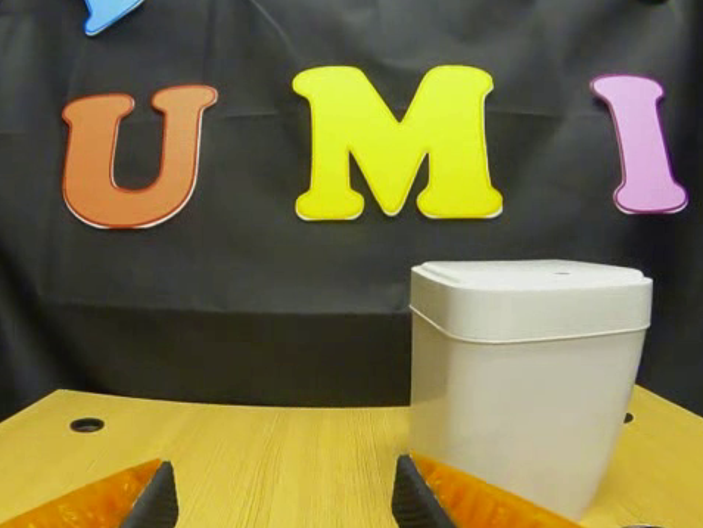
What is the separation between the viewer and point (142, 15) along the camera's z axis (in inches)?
27.16

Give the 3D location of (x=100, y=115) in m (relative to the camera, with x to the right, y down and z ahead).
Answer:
(-0.418, -0.291, 0.682)

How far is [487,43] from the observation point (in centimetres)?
69.8

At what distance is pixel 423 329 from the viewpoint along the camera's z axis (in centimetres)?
39.5

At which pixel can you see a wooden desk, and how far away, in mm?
(268,525), 356 mm

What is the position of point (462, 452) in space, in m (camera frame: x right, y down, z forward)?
(0.085, 0.156, 0.317)

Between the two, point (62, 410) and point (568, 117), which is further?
point (568, 117)

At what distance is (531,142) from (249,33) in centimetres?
50.3

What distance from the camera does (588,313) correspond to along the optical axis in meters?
0.300

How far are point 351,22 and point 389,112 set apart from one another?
199mm

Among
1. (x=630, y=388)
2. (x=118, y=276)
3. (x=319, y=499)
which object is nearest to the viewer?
(x=630, y=388)

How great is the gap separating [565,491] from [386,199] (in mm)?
502

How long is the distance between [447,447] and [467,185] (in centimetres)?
47.9

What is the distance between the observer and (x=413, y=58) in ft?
2.273

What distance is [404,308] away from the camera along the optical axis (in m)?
0.679

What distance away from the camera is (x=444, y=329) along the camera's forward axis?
0.331 meters

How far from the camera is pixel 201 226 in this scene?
683mm

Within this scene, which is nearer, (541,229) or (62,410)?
(62,410)
